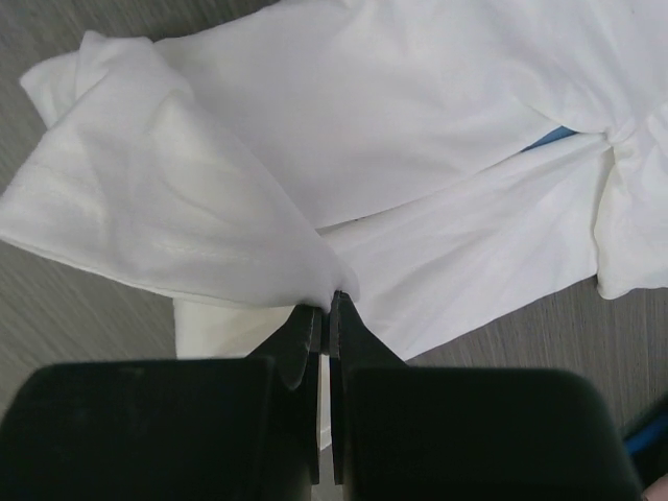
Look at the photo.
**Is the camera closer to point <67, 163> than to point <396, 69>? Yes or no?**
Yes.

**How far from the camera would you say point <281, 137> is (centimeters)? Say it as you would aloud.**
Nineteen centimetres.

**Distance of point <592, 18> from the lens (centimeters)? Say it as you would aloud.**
Twenty-one centimetres.

